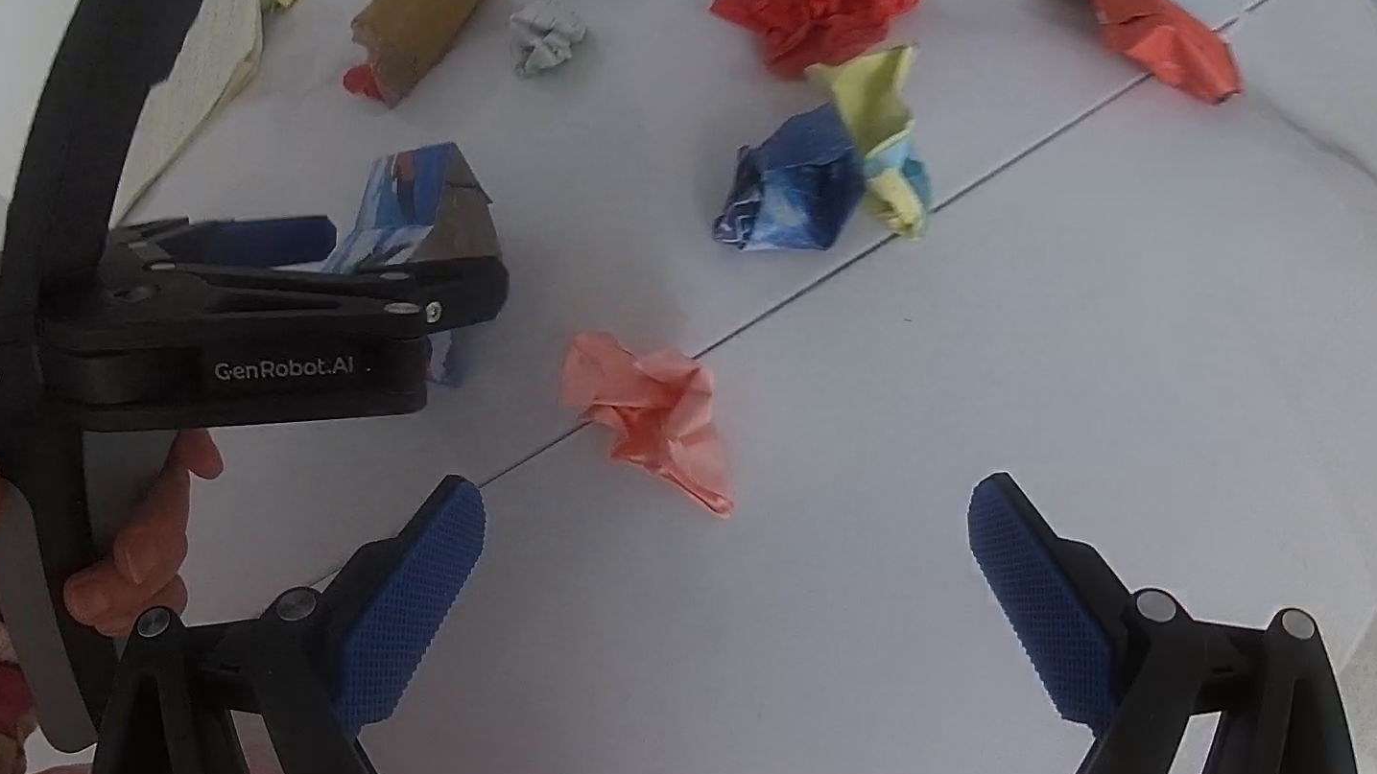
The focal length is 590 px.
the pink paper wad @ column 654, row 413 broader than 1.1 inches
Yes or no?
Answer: Yes.
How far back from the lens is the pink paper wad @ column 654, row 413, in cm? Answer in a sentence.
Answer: The pink paper wad @ column 654, row 413 lies at roughly 16 centimeters from the camera.
